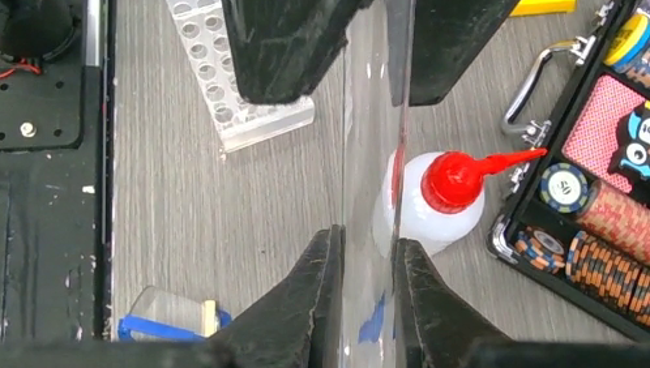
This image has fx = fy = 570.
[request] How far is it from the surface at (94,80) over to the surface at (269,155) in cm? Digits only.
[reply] 15.2
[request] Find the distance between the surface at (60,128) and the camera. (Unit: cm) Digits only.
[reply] 45.0
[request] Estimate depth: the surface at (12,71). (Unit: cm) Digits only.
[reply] 45.7
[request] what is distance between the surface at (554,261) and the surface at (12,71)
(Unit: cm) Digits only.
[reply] 43.8
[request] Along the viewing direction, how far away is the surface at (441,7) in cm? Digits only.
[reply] 14.2
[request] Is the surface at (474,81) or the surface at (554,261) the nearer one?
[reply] surface at (554,261)
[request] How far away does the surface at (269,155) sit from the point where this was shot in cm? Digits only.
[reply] 46.0
